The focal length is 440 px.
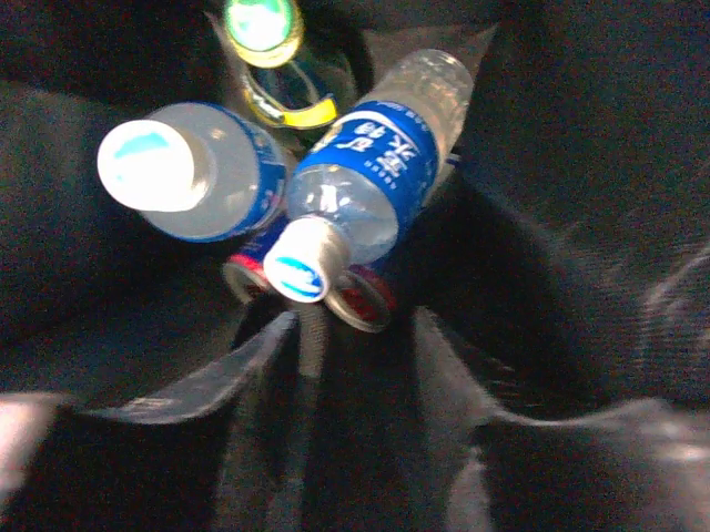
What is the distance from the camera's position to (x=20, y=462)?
1.23 inches

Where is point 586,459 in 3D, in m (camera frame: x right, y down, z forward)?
(0.017, 0.014, 0.032)

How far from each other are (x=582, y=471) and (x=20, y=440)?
0.042 meters

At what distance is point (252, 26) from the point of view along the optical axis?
158mm

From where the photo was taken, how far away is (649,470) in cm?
3.1

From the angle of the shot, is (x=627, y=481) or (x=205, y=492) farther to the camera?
(x=205, y=492)

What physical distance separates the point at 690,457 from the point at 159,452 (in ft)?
0.141

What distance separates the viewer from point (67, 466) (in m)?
0.031

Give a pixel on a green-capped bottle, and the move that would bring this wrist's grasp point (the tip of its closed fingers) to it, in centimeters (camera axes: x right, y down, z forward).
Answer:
(264, 22), offset (-3.4, -10.8, 0.8)

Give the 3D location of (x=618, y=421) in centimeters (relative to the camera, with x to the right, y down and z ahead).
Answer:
(2.0, 1.2, 3.3)

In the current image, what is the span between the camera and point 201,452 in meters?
0.048

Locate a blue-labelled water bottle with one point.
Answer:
(366,178)

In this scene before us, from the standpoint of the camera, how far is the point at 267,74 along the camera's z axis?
191 mm

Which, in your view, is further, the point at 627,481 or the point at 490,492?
the point at 490,492

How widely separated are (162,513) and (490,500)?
0.036 meters

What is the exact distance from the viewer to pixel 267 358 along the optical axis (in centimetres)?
10.1

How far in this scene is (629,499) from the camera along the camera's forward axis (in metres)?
0.030
